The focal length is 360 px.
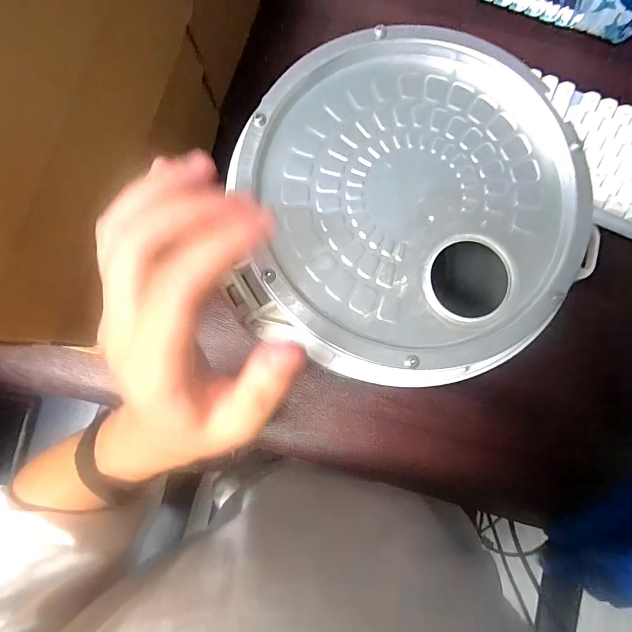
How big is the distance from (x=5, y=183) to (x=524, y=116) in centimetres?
27.2

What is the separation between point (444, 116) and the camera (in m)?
0.206

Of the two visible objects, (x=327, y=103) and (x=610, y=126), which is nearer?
(x=327, y=103)

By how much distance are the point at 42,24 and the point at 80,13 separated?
0.083 ft

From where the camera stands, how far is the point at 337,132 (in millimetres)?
205

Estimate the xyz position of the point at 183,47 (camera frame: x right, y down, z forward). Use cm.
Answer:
(-10.2, -20.9, 29.4)

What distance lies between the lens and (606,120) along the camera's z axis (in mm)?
386

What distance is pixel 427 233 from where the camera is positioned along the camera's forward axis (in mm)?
197

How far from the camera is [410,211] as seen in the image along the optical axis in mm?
198

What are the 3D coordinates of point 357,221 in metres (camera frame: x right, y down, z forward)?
(0.023, -0.051, 0.197)

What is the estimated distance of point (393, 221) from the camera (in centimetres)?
19.7

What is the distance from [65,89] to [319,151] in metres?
0.136

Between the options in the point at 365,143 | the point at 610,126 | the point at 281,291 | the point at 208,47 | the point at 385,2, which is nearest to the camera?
the point at 281,291

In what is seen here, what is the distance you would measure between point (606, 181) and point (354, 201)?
34.8 cm

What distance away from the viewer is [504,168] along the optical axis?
0.662 feet

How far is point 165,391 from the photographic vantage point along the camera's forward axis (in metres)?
0.137

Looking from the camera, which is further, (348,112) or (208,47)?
(208,47)

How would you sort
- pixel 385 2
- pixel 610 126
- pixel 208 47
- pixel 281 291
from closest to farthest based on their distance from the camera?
pixel 281 291, pixel 208 47, pixel 610 126, pixel 385 2

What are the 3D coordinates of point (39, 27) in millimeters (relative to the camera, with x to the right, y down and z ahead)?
(-129, -135, 179)

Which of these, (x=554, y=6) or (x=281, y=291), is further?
(x=554, y=6)

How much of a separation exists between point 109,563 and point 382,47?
363 mm

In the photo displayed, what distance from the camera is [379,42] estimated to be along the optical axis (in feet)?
0.675

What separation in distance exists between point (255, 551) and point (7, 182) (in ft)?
0.816
